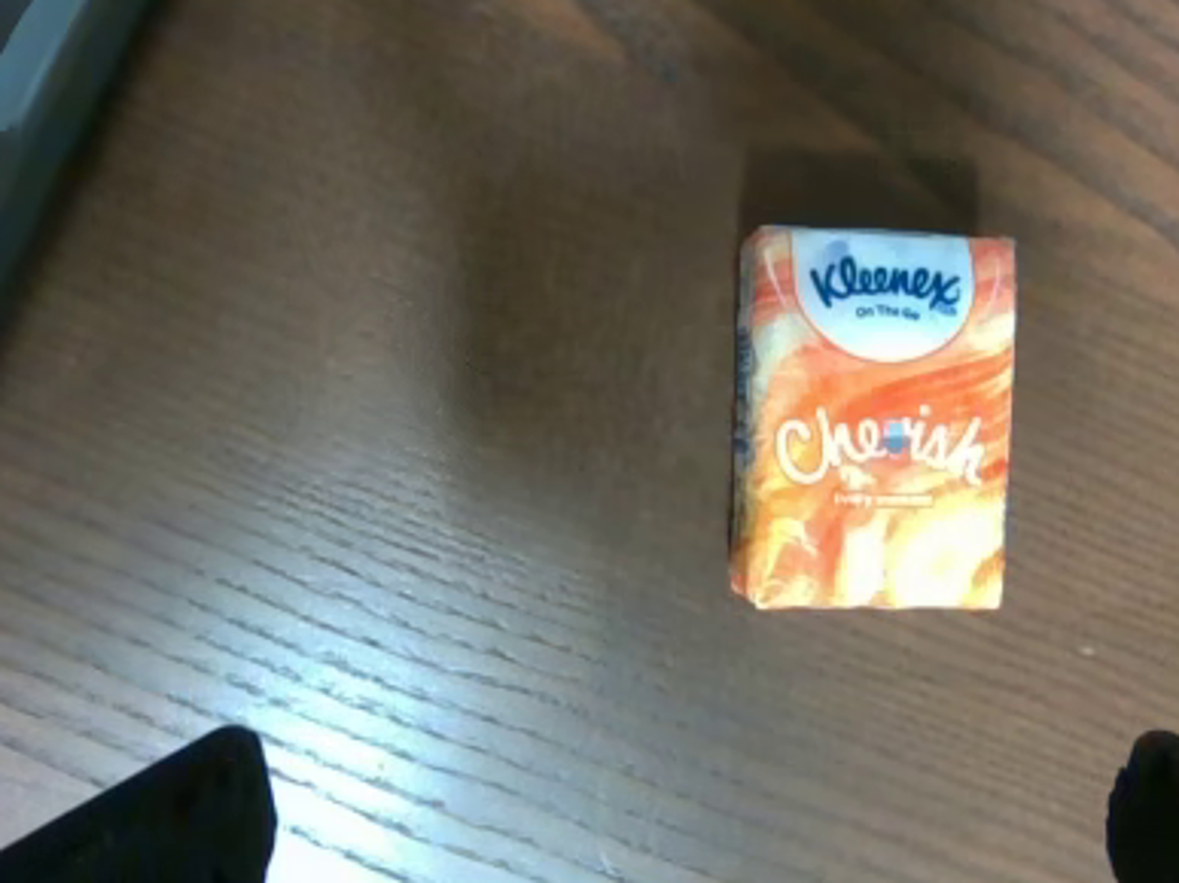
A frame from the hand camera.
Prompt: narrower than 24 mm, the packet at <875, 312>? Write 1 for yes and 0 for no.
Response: 0

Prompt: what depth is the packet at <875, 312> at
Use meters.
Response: It's about 0.190 m away.

